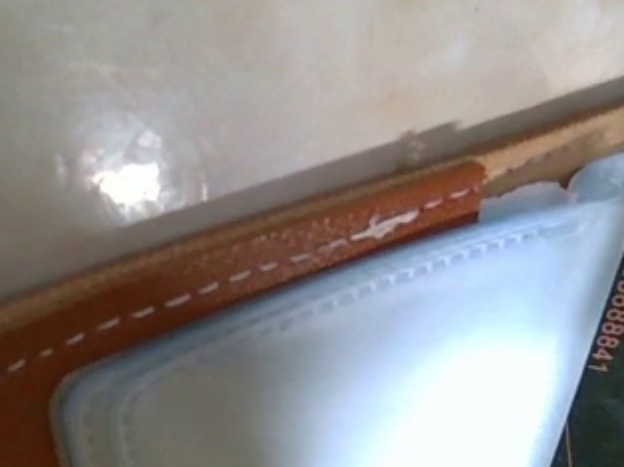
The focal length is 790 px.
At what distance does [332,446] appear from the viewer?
0.260 ft

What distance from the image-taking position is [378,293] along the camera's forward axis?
7.2 centimetres

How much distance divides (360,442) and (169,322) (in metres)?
0.030

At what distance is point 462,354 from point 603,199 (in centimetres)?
2.2

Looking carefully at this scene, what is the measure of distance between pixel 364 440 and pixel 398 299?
0.058 ft

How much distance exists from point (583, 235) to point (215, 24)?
49 mm

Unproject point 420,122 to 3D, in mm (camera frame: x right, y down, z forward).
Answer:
(10, -10, 73)

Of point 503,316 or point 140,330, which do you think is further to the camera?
point 503,316

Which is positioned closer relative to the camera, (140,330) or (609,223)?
(140,330)

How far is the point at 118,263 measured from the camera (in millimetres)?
60

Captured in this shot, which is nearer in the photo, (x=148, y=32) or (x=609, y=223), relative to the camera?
(x=148, y=32)

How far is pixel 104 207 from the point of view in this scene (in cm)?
5.7

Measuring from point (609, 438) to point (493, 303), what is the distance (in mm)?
36

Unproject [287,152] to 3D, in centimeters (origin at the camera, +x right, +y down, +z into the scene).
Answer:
(-0.2, -0.7, 6.6)

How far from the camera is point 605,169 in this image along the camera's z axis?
0.289 ft

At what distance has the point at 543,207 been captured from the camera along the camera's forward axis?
8.2 cm

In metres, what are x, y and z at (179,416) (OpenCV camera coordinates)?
(-0.011, 0.016, 0.065)

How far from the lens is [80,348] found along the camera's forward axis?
5.8 cm

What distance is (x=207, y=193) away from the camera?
6.3 centimetres

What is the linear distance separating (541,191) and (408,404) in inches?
1.04

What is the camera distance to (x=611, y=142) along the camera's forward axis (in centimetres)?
9.0
